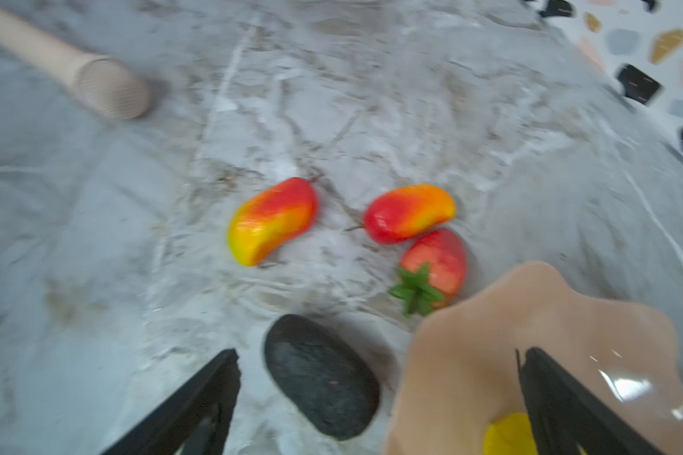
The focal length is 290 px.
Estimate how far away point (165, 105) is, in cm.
29.9
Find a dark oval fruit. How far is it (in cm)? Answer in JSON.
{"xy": [320, 372], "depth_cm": 19.8}
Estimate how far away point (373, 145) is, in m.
0.31
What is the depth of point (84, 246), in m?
0.24
